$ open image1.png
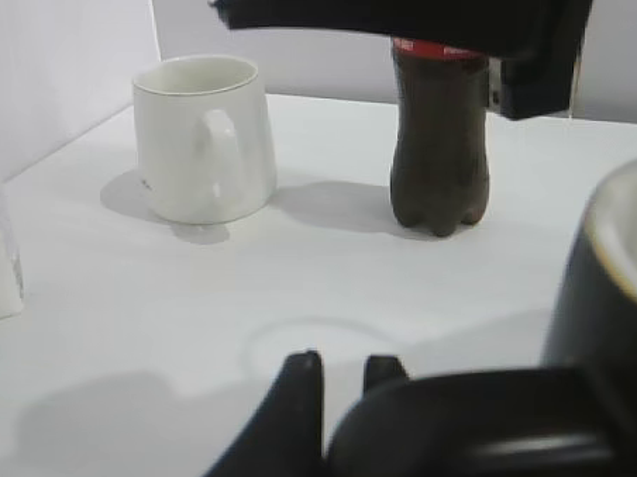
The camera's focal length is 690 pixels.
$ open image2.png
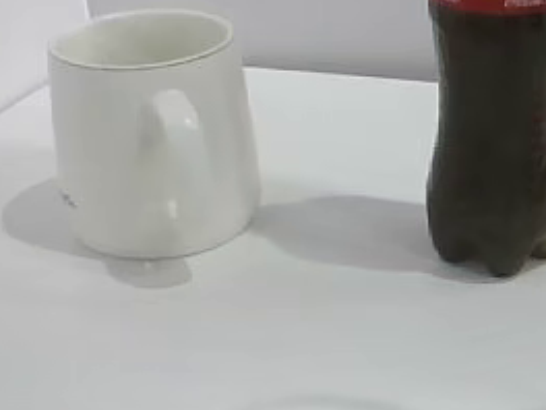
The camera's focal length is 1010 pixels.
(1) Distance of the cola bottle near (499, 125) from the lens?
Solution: ~39.1 centimetres
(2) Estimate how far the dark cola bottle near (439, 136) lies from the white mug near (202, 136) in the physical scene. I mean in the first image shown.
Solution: ~13.9 centimetres
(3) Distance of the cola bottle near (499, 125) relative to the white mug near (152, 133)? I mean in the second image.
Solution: ~13.9 centimetres
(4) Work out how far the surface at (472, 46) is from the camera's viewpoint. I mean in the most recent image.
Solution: ~38.0 centimetres
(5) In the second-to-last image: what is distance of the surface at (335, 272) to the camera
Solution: ~39.5 centimetres
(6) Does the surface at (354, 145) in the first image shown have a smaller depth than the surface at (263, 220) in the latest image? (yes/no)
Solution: no
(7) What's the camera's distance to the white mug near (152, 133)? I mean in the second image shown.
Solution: ~41.7 centimetres
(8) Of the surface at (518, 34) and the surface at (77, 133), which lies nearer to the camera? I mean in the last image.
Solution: the surface at (518, 34)
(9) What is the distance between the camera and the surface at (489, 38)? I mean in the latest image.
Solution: ~37.5 centimetres
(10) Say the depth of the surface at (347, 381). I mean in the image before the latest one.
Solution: ~31.7 centimetres
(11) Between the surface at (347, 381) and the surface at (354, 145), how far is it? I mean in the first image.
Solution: ~27.0 centimetres
